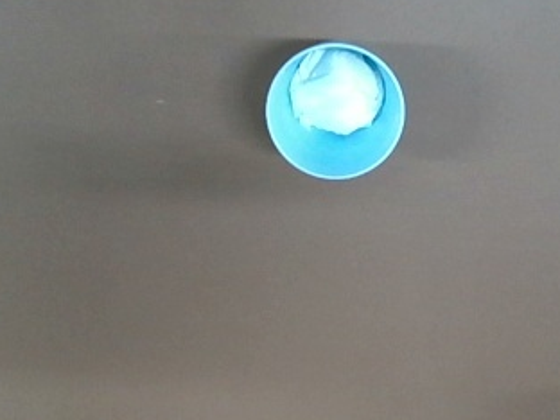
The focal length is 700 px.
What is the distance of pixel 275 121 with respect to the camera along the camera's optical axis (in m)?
0.438

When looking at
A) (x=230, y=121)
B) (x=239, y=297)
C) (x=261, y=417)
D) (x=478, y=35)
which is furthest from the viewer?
(x=261, y=417)

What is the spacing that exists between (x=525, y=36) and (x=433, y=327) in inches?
8.73

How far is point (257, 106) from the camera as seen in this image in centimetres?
46.8

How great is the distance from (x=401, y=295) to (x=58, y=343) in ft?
0.885

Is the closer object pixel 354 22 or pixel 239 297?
pixel 354 22

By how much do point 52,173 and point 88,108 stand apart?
2.22 inches

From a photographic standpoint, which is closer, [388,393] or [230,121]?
[230,121]

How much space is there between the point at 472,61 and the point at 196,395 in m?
0.334

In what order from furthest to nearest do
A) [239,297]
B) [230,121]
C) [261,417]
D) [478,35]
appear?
1. [261,417]
2. [239,297]
3. [230,121]
4. [478,35]

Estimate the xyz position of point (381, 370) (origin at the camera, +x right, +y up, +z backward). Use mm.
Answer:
(80, -126, -539)

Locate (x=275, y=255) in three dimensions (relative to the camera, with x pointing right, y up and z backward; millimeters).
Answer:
(-2, -33, -510)

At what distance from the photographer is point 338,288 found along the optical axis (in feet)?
1.688

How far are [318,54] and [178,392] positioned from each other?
0.969 ft

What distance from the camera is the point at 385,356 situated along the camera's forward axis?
53.4 centimetres

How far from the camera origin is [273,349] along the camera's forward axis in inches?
21.28

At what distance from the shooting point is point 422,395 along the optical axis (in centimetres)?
54.5

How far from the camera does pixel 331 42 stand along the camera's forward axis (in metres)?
0.447

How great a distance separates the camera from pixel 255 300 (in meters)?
0.525

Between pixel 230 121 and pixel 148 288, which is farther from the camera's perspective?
pixel 148 288

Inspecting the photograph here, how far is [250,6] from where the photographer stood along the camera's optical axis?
17.46 inches

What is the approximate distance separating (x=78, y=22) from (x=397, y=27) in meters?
0.206

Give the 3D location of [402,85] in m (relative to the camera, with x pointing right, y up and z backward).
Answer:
(0.081, 0.082, -0.453)
